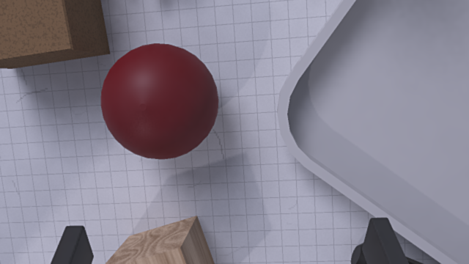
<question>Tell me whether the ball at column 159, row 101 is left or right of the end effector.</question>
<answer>Left, as far as I can tell.</answer>
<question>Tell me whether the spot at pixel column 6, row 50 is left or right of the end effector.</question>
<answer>Left, as far as I can tell.</answer>
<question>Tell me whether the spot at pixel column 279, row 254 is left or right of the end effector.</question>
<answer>Right, as far as I can tell.</answer>
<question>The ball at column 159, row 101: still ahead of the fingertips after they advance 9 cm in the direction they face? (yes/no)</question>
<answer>No</answer>
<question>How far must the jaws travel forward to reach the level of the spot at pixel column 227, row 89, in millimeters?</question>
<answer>119 mm more.</answer>
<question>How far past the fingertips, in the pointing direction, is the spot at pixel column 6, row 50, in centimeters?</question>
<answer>10.0 cm in the pointing direction.</answer>
